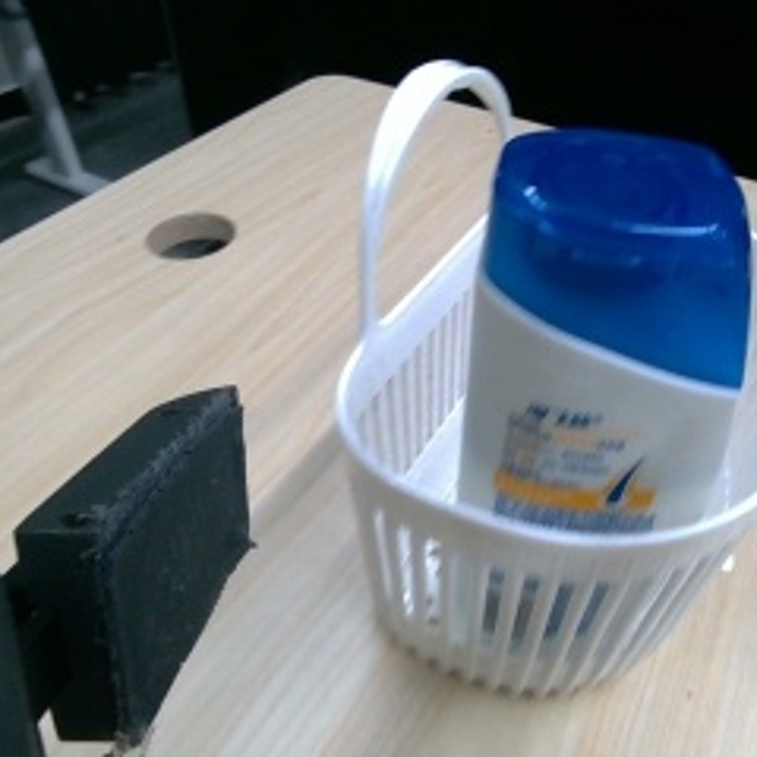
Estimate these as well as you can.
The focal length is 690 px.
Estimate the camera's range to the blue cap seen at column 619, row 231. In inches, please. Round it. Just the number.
4
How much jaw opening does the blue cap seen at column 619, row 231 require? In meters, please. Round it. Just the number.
0.04
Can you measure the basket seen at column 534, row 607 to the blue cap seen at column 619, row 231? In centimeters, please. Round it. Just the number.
10
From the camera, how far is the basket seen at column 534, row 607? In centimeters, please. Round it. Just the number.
17
